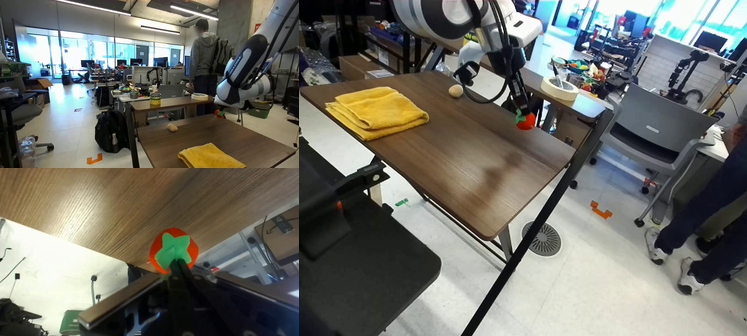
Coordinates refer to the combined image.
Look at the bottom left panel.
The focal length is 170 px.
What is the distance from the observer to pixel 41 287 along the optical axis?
1.690 m

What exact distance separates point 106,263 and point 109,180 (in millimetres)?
1345

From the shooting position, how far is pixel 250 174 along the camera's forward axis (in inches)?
8.06

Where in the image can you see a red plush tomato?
(172, 231)

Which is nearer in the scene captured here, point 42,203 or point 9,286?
point 42,203

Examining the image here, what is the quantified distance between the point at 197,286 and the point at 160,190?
138 mm

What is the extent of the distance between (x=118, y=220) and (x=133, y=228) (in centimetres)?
2.6

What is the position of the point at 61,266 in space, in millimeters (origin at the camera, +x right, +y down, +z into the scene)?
(-744, 123, 1453)

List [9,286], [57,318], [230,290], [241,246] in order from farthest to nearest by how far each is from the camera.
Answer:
[57,318]
[9,286]
[241,246]
[230,290]

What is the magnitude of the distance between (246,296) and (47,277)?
176.7 centimetres

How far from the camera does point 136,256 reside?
31.5 centimetres

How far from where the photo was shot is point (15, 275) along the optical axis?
1496mm

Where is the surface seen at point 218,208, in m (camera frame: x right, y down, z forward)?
(0.098, -0.061, 0.240)

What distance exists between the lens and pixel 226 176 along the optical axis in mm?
204

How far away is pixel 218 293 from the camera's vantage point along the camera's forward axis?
0.333ft

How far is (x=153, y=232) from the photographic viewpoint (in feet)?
0.885

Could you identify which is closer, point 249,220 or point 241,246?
point 249,220

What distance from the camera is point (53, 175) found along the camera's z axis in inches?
7.29
